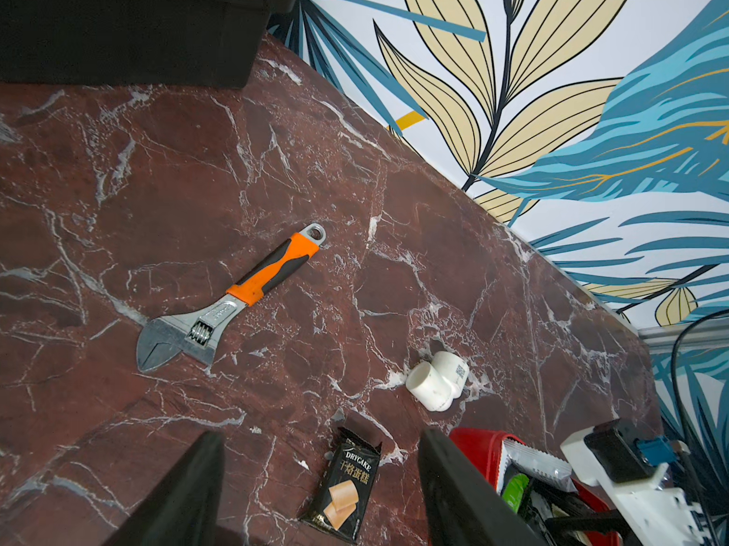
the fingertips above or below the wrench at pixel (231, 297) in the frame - below
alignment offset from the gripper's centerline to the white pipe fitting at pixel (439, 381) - right: 119 mm and down: 151 mm
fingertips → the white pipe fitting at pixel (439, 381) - 256 mm
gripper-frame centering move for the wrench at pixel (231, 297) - left: 76 mm and down: 57 mm
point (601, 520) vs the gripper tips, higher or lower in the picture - lower
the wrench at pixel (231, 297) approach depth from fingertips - 167 mm
